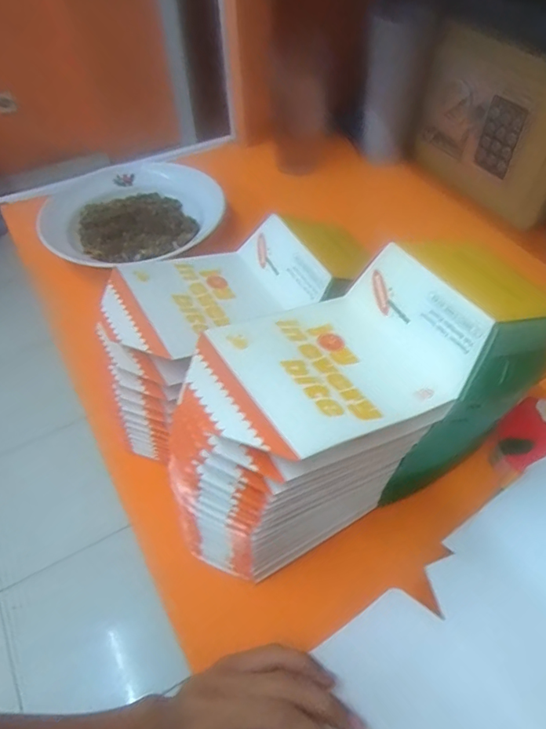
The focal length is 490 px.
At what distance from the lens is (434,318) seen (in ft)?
0.94

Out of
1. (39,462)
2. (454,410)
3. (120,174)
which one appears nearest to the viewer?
(454,410)

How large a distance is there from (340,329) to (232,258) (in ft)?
0.49

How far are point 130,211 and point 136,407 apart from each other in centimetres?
31.6

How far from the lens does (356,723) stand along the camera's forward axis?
252mm

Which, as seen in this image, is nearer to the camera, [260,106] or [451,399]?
[451,399]

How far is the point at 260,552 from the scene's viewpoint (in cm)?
32.1

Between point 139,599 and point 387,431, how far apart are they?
1128 millimetres

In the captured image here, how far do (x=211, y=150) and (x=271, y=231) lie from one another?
35.7 cm

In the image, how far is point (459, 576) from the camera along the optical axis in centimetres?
32.5

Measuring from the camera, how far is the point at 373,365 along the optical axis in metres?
0.29

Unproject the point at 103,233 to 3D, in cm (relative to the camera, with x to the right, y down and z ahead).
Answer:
(-20.3, -15.6, 59.6)

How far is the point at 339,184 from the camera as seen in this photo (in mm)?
659

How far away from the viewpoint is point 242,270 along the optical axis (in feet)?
1.34

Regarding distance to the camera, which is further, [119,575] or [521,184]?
[119,575]

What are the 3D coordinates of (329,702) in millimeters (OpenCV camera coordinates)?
(30, 181, 251)

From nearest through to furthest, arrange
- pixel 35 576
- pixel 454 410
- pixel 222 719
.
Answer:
pixel 222 719 < pixel 454 410 < pixel 35 576

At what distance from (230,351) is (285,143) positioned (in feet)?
1.55

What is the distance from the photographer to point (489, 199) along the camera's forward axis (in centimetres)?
59.8

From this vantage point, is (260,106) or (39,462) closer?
(260,106)

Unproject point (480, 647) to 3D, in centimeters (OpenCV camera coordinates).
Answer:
(13.2, 18.0, 30.0)

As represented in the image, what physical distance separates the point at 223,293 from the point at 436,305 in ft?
0.56

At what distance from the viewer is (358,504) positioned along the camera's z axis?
0.35 m
